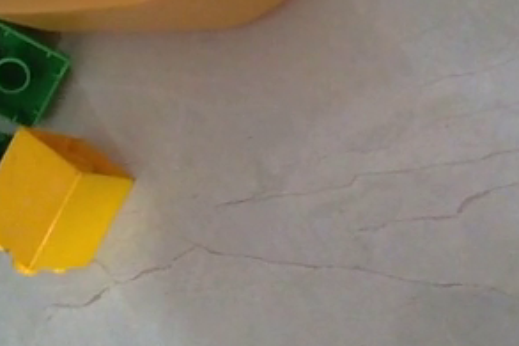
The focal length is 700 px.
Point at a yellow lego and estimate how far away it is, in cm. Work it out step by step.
Location: (54, 197)
Endpoints: (16, 265), (84, 140)
Size in pixels = √((84 - 16)² + (265 - 140)²) = 142 px
Actual size ≈ 5.0 cm
Depth = focal length × actual size / size in pixels = 700 × 5.0 / 142 = 24.6 cm
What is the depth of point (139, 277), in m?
0.252
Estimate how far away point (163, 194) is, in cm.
25.0
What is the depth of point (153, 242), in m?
0.251
